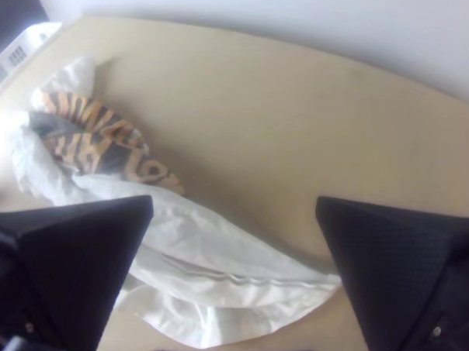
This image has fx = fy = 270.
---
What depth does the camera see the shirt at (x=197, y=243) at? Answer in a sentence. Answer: It's roughly 297 mm from the lens.
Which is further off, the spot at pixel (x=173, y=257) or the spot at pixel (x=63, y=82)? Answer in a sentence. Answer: I'd go with the spot at pixel (x=63, y=82).
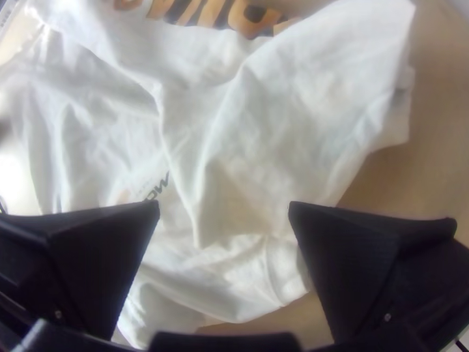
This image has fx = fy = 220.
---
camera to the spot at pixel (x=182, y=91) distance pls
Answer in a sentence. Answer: That's 166 mm.
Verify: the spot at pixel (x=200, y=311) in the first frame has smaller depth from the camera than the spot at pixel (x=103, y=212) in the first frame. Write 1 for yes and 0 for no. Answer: 0
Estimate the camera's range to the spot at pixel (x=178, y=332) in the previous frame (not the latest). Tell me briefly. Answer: Estimated at 279 mm.
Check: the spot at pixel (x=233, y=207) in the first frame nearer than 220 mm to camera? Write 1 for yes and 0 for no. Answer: 0
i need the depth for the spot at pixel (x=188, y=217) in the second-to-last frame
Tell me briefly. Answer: Roughly 306 mm.
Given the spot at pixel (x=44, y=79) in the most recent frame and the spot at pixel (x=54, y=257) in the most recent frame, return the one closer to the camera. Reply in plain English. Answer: The spot at pixel (x=54, y=257) in the most recent frame, by the look of it.
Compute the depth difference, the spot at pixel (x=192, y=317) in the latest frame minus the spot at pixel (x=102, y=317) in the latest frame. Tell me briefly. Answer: Roughly 139 mm.
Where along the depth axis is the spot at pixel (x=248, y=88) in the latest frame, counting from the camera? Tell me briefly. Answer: Estimated at 126 mm.
